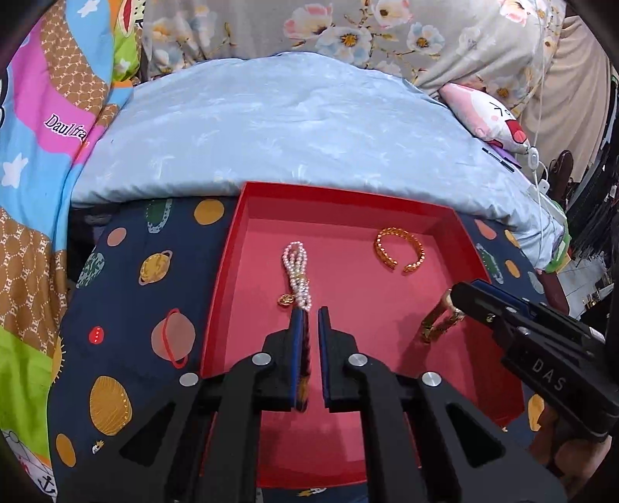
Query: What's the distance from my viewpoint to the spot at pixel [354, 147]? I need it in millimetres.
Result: about 327 mm
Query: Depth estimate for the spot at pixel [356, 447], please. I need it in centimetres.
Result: about 12.9 cm
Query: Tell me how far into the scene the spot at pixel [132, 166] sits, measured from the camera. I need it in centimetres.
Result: about 23.1 cm
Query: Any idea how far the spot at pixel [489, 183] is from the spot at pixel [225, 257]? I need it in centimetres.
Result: about 50.7 cm
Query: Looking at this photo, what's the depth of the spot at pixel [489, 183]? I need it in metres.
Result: about 0.378 m
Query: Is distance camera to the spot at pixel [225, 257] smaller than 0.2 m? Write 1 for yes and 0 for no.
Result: 1
